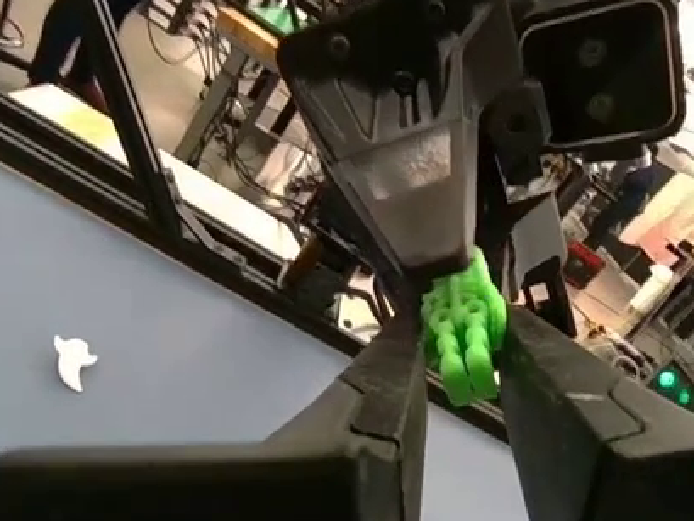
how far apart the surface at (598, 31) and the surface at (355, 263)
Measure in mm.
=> about 366 millimeters
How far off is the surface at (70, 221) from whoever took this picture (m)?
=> about 0.463 meters
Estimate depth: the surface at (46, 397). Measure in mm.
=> about 326 millimeters
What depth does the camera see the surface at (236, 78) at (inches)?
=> about 64.3 inches
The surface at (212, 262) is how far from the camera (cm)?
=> about 50.7 centimeters
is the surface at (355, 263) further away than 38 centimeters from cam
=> yep
